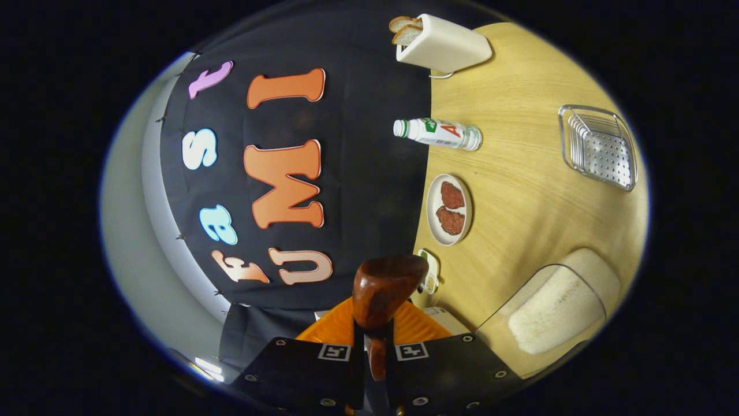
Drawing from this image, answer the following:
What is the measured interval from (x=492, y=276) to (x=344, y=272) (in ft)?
2.54

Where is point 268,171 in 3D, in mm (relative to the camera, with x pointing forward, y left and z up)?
(608, 387, 173)

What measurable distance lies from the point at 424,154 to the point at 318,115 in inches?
16.85

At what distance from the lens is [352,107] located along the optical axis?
549 millimetres

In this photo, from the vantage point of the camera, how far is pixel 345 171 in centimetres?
66.3

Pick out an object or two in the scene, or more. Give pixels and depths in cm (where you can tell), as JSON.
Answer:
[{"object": "wooden table", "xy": [519, 190], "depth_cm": 25.1}, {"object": "wire chopstick holder", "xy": [600, 147]}, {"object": "wooden spoon", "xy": [384, 286], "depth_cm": 7.4}, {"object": "clear rice container", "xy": [554, 309]}, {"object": "small condiment dish", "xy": [430, 271]}, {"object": "white bottle", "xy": [439, 133], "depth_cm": 31.2}]

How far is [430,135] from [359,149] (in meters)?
0.36

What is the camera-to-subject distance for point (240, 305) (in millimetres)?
1023

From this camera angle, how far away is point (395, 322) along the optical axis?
9.4 centimetres

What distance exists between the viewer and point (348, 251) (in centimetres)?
85.9

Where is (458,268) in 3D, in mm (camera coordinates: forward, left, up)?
(466, -253, -185)

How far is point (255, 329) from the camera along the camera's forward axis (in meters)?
0.82

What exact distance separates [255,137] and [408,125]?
0.57 m

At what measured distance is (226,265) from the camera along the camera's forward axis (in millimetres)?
816

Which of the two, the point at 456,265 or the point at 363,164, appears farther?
the point at 363,164

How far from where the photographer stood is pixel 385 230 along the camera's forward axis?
2.694 ft

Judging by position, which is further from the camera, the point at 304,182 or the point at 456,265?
the point at 304,182
